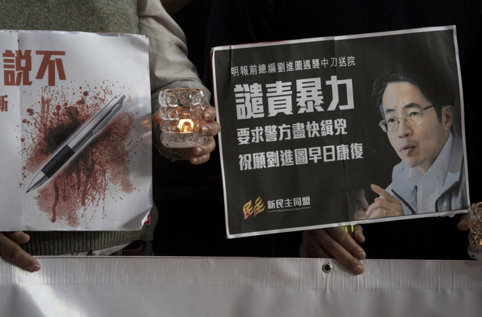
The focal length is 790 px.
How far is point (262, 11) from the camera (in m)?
1.424
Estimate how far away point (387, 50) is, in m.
1.323
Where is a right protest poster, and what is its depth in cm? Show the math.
Pixel: (340, 130)
Edge pixels: (220, 146), (462, 114)
Apparent size = sqrt((462 - 220)**2 + (146 - 114)**2) = 244 px
Physical size ~ 40.6 cm
Depth = focal length * physical size / apparent size = 790 * 40.6 / 244 = 131.5 cm
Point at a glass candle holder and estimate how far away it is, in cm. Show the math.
Pixel: (181, 116)
Edge pixels: (181, 147), (182, 88)
Apparent size = sqrt((182 - 181)**2 + (147 - 88)**2) = 59 px
Physical size ~ 9.1 cm
Depth = focal length * physical size / apparent size = 790 * 9.1 / 59 = 121.8 cm
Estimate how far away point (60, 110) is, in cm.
126.7
